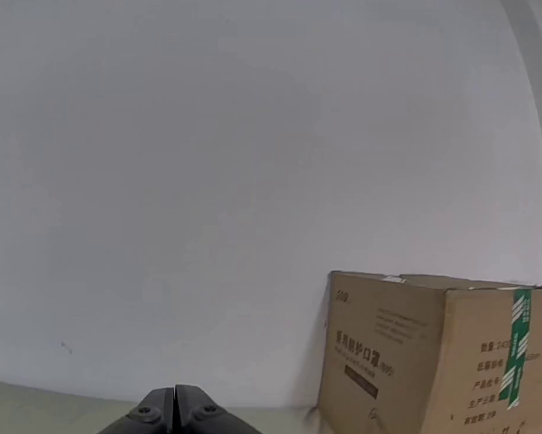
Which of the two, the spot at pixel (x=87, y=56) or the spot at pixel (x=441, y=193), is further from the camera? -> The spot at pixel (x=441, y=193), I'd say.
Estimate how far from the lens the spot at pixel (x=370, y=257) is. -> Roughly 124.7 cm.
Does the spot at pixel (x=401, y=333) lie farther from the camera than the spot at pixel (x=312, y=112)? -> no
